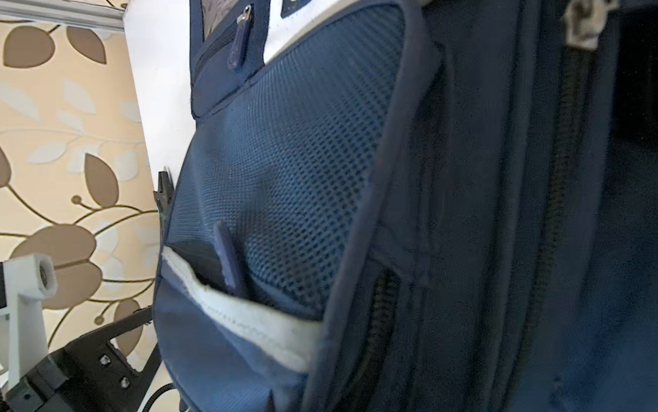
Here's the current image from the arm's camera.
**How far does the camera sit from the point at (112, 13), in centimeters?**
Roughly 68.3 centimeters.

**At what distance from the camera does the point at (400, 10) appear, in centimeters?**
Roughly 7.7 centimeters.

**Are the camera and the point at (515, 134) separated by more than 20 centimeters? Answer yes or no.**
No.

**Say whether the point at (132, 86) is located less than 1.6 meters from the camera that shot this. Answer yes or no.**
Yes.

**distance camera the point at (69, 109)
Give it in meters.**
Roughly 0.641 meters.

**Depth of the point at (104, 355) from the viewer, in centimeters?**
Roughly 24.4 centimeters.

